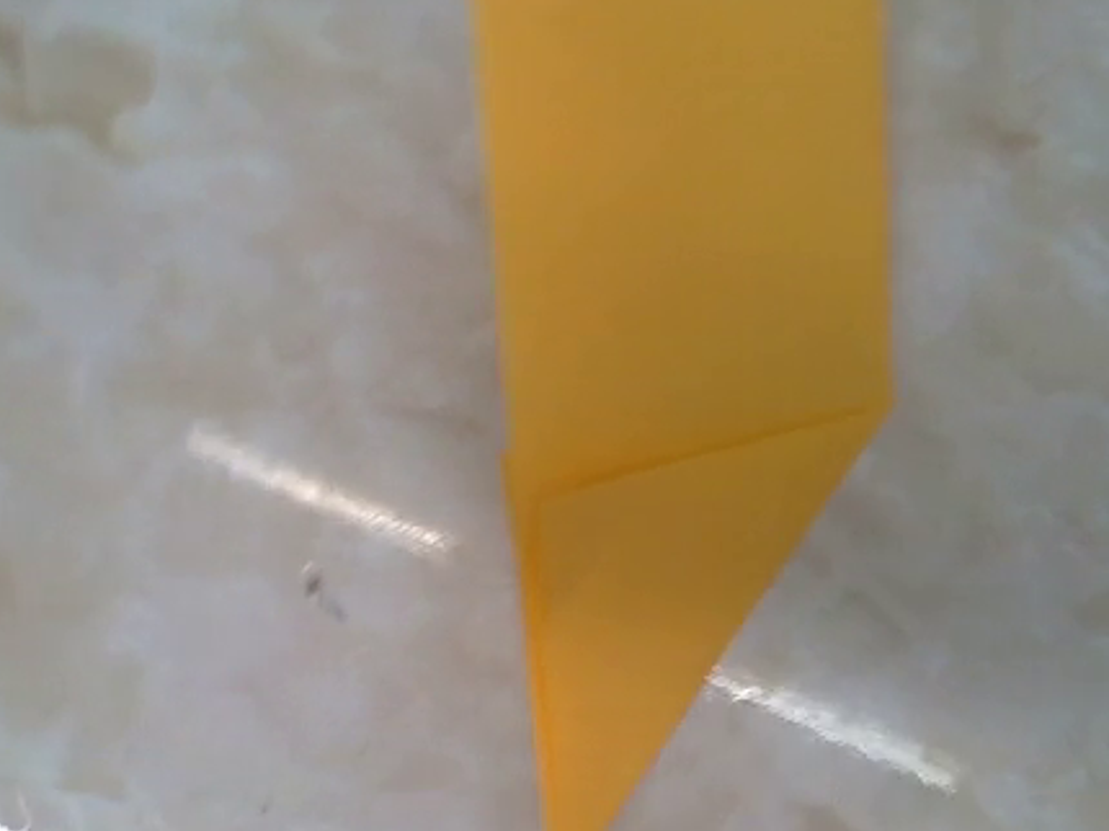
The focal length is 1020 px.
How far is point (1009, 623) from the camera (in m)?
0.24
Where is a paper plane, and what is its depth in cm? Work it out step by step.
Location: (682, 321)
Edge pixels: (509, 409), (889, 380)
Apparent size = sqrt((889 - 509)^2 + (409 - 380)^2) = 381 px
Actual size ≈ 8.9 cm
Depth = focal length * actual size / apparent size = 1020 * 8.9 / 381 = 23.8 cm
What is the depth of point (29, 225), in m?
0.22
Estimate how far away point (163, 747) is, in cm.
22.0
